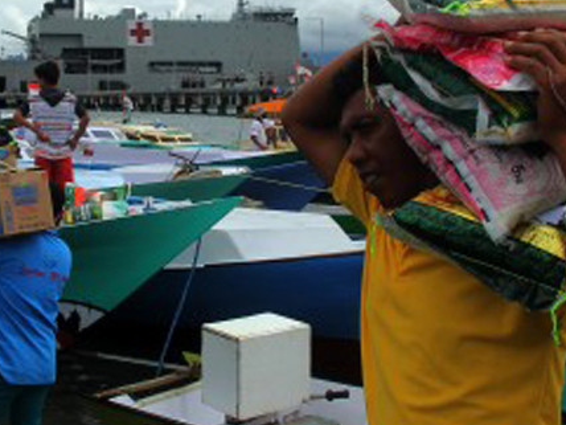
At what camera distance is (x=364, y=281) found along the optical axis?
7.04 ft

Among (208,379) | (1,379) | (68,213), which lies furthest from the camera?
(68,213)

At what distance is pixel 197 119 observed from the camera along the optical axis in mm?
75034

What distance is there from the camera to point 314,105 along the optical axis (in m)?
2.49

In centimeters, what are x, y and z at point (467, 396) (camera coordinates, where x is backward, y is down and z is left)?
(-179, 35, -35)

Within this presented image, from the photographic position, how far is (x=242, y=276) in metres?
9.46

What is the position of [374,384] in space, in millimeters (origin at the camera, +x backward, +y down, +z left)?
(-2010, 373, -198)

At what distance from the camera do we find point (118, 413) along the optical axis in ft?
22.9

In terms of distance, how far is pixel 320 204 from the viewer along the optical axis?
23219 millimetres

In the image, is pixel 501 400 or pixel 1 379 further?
pixel 1 379

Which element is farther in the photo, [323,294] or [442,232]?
[323,294]

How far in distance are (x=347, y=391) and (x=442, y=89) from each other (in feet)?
17.4

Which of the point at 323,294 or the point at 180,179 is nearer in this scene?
the point at 323,294

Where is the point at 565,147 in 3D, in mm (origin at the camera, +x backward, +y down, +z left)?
(-1613, -114, -489)

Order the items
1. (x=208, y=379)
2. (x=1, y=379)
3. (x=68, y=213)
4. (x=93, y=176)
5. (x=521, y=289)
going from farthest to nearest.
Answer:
(x=93, y=176) > (x=68, y=213) > (x=208, y=379) > (x=1, y=379) > (x=521, y=289)

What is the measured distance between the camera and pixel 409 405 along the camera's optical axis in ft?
6.10

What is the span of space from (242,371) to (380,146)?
4337mm

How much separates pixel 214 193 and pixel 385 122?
13.3 metres

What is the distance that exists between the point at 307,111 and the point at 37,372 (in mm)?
3094

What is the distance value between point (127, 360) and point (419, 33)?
8227 mm

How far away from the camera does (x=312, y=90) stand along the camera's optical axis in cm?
248

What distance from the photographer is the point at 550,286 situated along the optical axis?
1634 millimetres

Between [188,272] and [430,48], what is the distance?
801 cm
